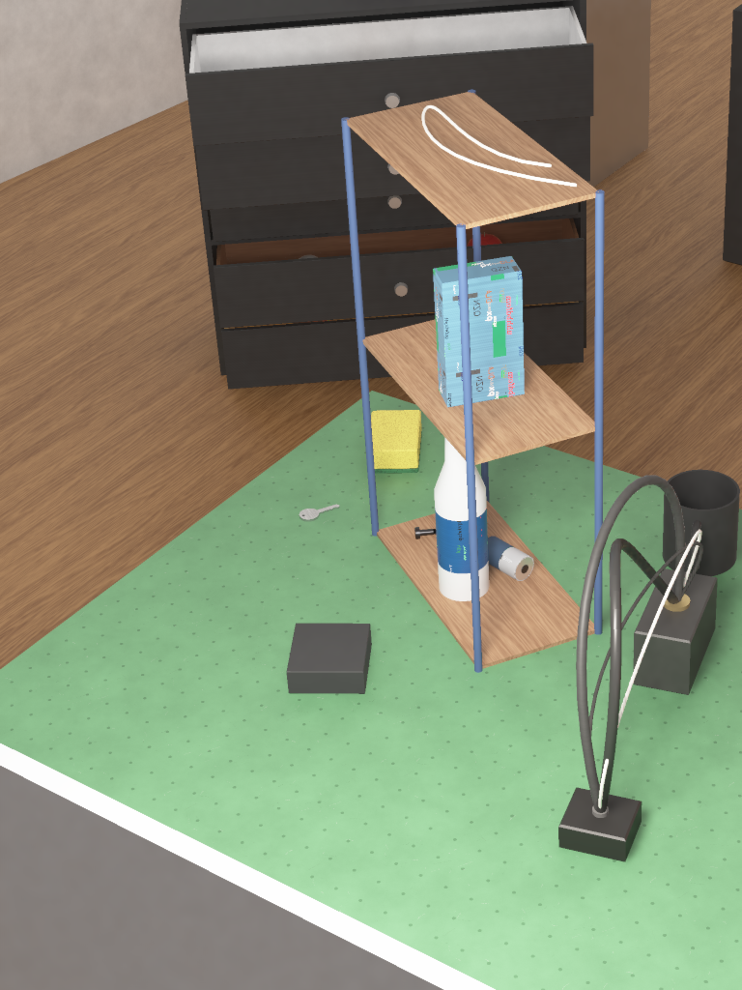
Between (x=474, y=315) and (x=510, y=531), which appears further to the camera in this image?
(x=510, y=531)

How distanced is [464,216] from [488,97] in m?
1.72

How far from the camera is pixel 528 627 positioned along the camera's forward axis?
2.28 metres

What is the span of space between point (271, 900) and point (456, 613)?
85.0 cm

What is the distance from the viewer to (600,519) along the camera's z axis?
218.2 cm

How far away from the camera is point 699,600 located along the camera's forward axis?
2.19m

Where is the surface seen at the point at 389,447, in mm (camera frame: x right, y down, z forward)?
(25, -62, 2568)

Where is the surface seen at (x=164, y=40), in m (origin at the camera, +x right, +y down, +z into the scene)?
(-0.554, -1.221, 5.300)

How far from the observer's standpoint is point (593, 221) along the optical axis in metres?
4.66

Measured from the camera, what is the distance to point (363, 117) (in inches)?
85.12

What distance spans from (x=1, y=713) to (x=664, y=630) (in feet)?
2.44

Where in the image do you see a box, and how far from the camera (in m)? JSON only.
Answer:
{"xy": [486, 331], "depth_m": 2.129}

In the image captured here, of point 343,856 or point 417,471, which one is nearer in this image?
point 343,856

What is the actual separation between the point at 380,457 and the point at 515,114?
4.128 feet

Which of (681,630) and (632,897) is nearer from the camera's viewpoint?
(632,897)

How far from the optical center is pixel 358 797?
2067mm

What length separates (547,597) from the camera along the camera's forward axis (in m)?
2.33

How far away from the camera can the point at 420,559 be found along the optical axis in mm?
2408
